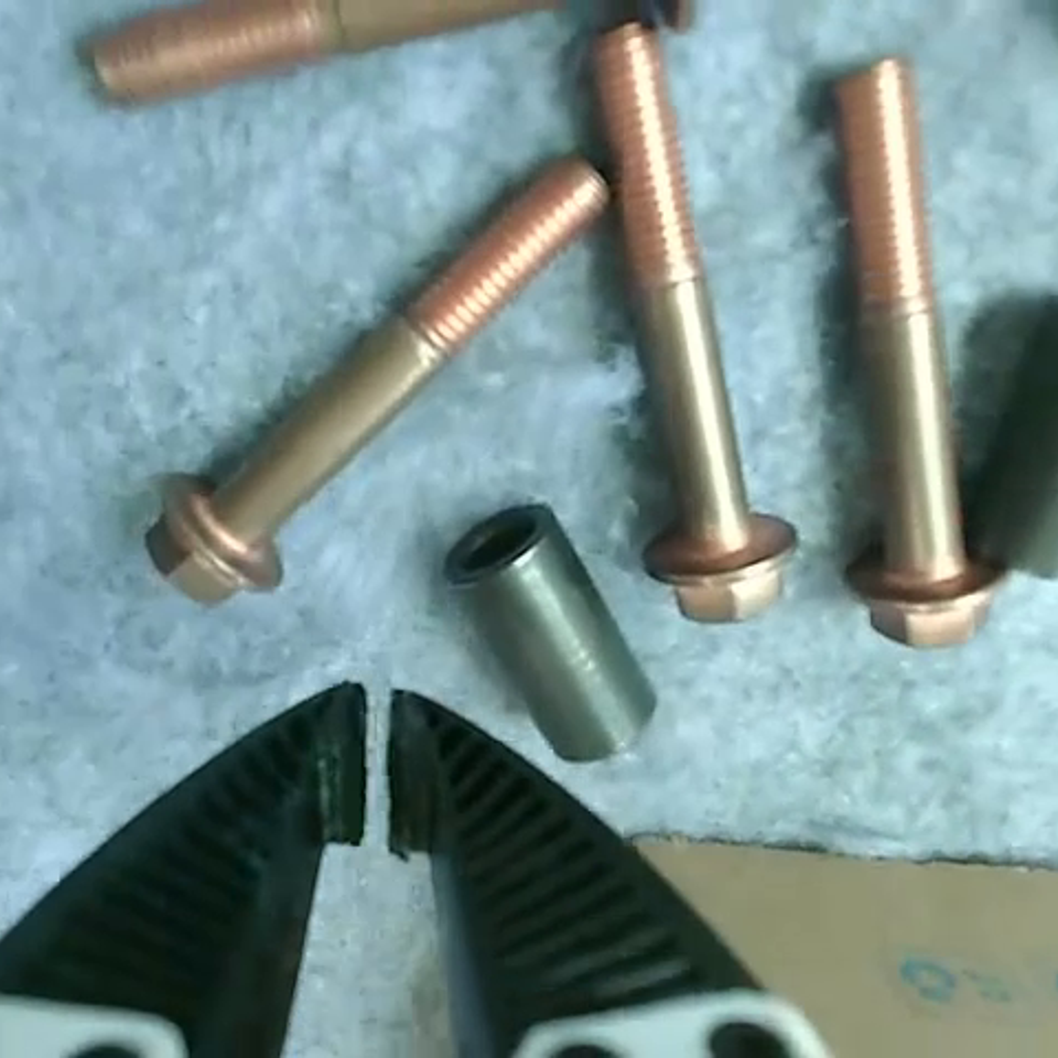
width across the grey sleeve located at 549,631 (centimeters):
1.7
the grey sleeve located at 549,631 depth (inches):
5.2
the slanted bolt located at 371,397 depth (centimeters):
12.6
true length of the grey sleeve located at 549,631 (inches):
1.5
